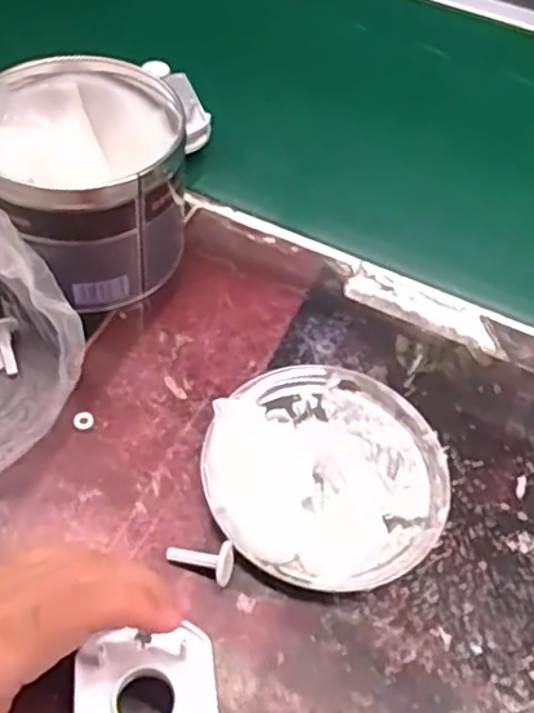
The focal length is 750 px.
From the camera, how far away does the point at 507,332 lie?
19.55 inches

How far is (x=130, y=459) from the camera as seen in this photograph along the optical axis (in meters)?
0.41

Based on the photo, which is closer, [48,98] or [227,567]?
[227,567]

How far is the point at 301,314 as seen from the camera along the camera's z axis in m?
0.49

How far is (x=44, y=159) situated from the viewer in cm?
47.7

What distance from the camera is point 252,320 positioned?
1.571 feet

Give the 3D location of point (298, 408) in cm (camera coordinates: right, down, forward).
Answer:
(1.8, 3.0, 44.3)

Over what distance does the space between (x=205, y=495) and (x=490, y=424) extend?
0.18 meters

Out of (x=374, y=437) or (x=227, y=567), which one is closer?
(x=227, y=567)

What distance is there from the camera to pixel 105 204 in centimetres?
40.3

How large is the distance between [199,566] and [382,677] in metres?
0.10

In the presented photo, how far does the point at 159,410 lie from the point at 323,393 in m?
0.10

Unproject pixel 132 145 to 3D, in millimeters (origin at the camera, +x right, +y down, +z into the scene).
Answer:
(-89, -139, 483)

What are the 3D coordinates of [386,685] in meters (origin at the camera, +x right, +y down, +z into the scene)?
(0.054, 0.149, 0.357)

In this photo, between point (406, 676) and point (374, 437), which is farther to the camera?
point (374, 437)

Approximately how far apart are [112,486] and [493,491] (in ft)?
0.68

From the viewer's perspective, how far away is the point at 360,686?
0.35m

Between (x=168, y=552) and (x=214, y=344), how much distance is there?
0.14 metres

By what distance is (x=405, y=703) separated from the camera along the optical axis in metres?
0.35

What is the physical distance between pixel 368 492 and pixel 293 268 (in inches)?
6.61

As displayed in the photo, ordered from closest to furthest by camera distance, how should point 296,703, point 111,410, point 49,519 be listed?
point 296,703 < point 49,519 < point 111,410

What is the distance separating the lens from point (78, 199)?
0.40 metres

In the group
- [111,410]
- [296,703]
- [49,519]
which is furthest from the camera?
[111,410]
